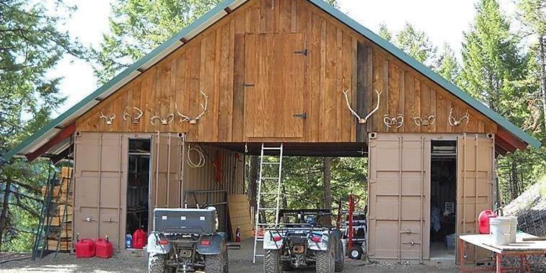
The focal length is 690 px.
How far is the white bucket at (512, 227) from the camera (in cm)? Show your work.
Endpoints: (512, 216), (514, 242)
Real size: about 37.7 cm
Size in pixels = sqrt((514 - 512)^2 + (242 - 216)^2) = 26 px
Distance from the camera = focal length * real size / size in pixels = 690 * 37.7 / 26 = 1000.5 cm
